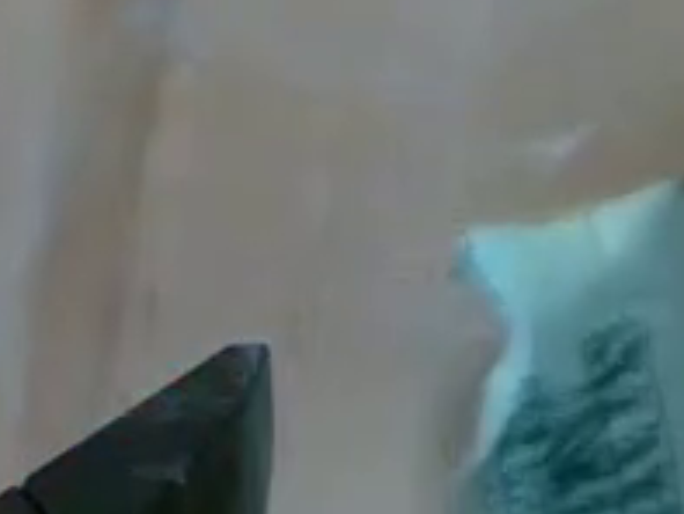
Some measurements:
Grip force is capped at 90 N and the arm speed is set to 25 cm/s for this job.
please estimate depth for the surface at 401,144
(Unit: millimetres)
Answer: ~118mm
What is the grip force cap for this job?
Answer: The grip force is capped at 90 N.
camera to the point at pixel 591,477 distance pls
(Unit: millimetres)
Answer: ~121mm
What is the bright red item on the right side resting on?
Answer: It's pale blue-green, not red, and rests on a light brownish surface.
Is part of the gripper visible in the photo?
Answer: Yes, a dark gripper finger shows at the lower left.
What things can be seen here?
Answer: A dark gripper finger, a pale blue-green item with darker markings, and a light brownish surface.
